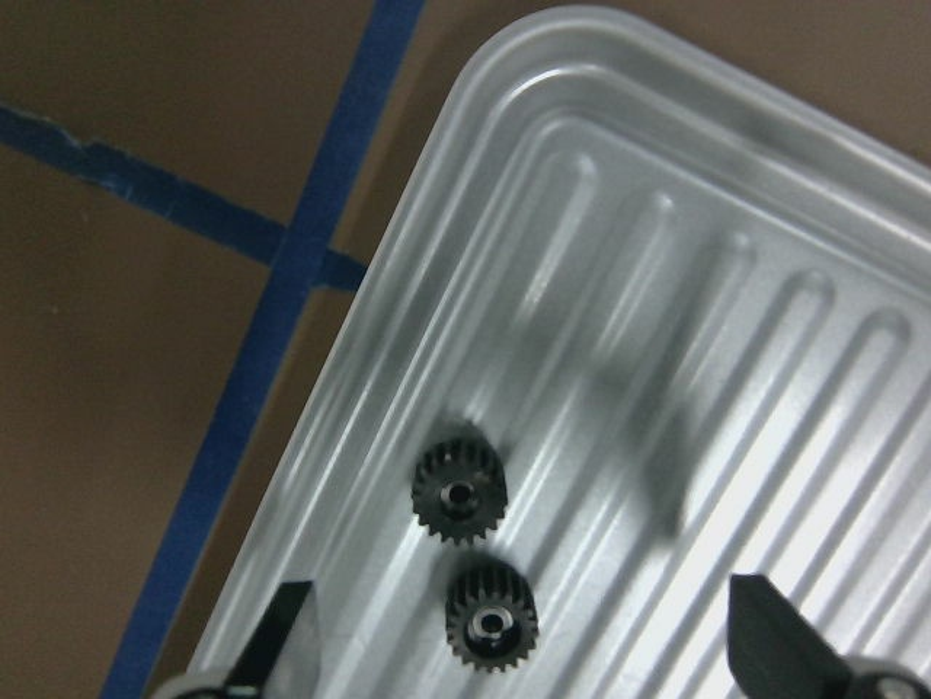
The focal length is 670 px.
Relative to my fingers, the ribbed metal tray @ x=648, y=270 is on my right.
